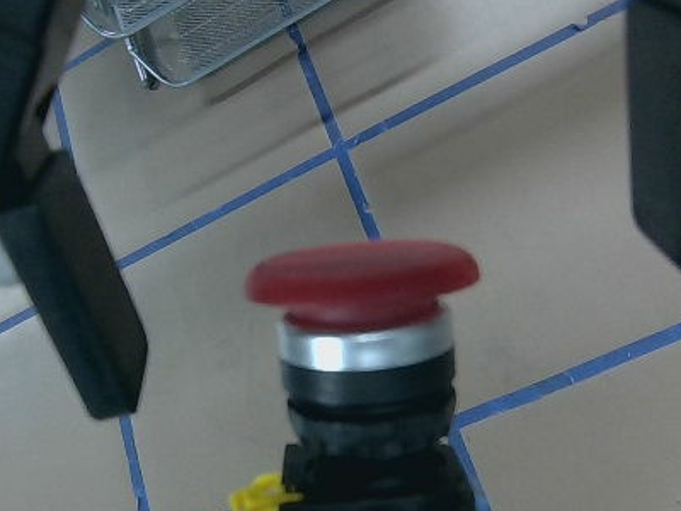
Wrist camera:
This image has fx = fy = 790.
**Has the surface at [593, 435] got more than 20 centimetres of space between it and the camera?
(A) No
(B) Yes**
B

**Give me the depth of the surface at [455, 191].
(A) 58.3 centimetres
(B) 34.9 centimetres**
A

**Let me know the depth of the surface at [635, 275].
(A) 150.1 centimetres
(B) 88.0 centimetres
(C) 51.6 centimetres**
C

